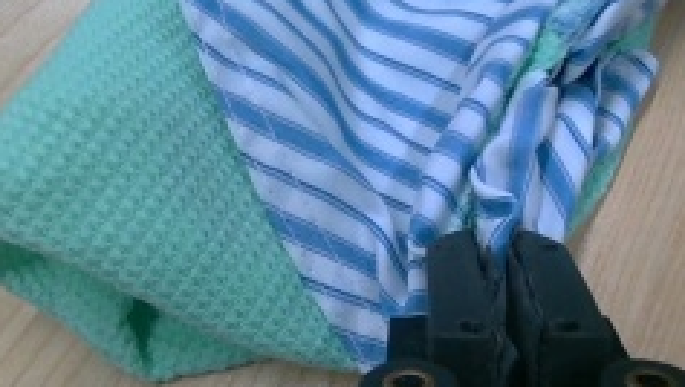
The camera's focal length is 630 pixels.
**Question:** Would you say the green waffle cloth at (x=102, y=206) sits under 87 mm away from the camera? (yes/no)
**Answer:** no

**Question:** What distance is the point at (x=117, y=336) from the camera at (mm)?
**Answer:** 125 mm

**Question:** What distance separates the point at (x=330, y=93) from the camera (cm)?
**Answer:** 12.2 cm

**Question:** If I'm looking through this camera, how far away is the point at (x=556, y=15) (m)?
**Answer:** 0.125 m

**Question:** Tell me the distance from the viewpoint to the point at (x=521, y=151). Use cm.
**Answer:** 10.8 cm

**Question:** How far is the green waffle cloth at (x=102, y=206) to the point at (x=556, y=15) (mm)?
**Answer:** 92 mm

